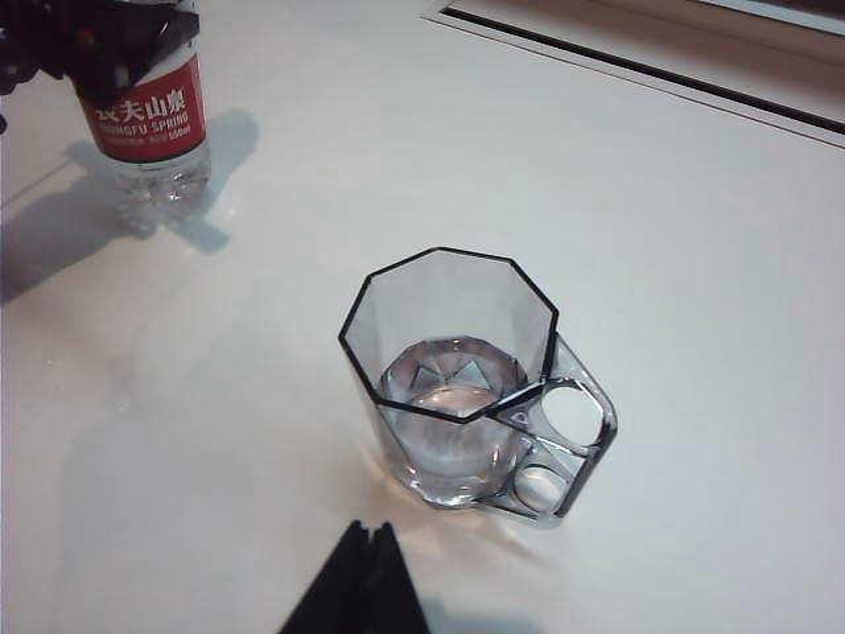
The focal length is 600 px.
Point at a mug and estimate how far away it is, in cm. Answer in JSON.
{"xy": [453, 344], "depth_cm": 27.8}
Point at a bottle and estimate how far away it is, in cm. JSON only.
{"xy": [151, 135], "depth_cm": 33.3}
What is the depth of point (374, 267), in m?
0.38
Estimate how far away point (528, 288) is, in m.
0.23
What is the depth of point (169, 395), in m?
0.32
